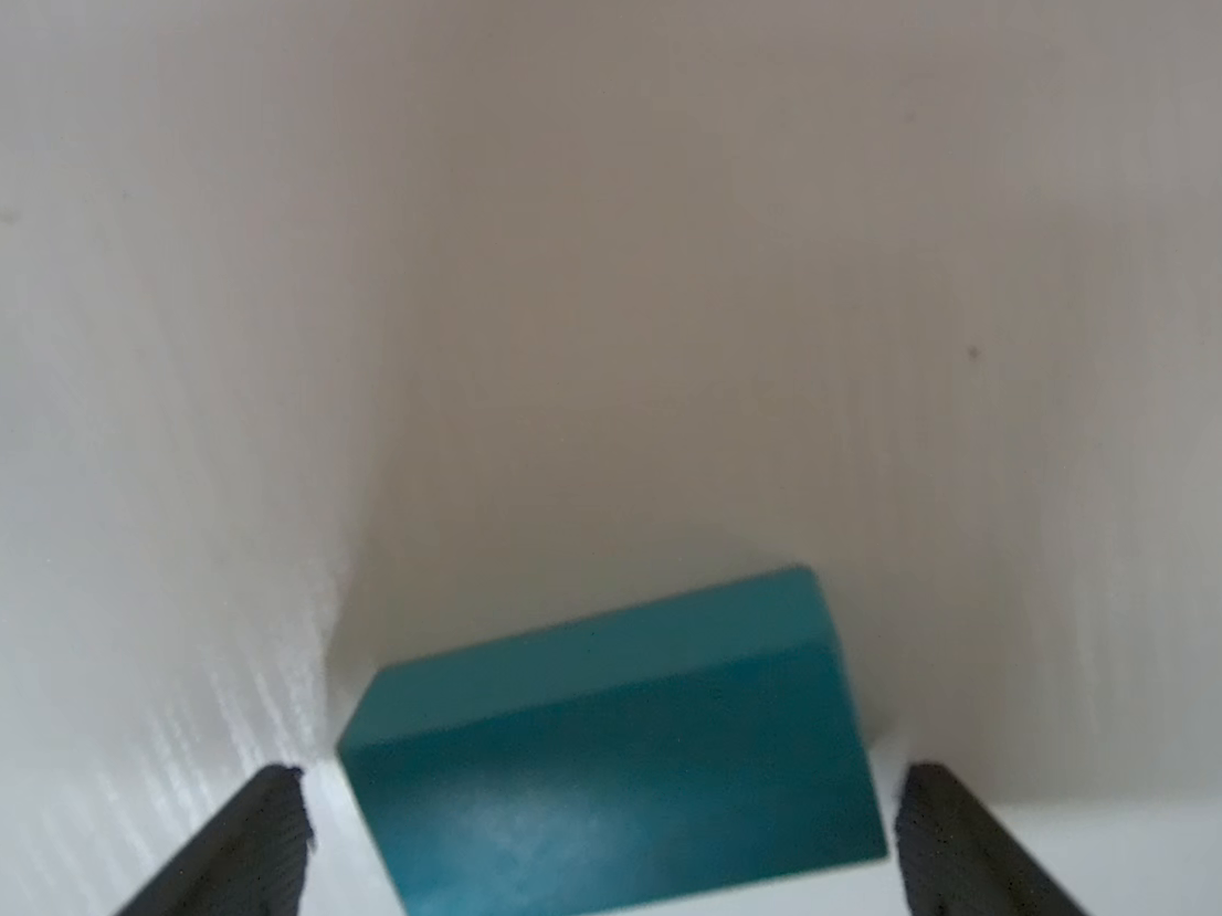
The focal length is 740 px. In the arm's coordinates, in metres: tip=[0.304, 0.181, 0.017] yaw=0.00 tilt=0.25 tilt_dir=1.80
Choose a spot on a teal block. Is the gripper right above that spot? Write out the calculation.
Teal block: pixel (611, 756)
Spot straight below the gripper: (591, 823)
Error right in the image ≈ 0.003 m
Error up in the image ≈ 0.015 m
Image right, in the arm's axes = (cos(yaw), sin(yaw)) = (cos(0.00), sin(0.00)) = (1.000, 0.000)
Image up, in the arm's axes = (-sin(yaw), cos(yaw)) = (0.000, 1.000)
Move = error right * image right + error up * image up = 0.003 * (1.000, 0.000) + 0.015 * (0.000, 1.000) = (0.003, 0.015) m
New position = tip + move = (0.304, 0.181) + (0.003, 0.015) = (0.307, 0.196) m
Distance to move = sqrt(0.003^2 + 0.015^2) = 0.015 m
Lined up (within 0.02 m)? 0.015 < 0.02, so yes
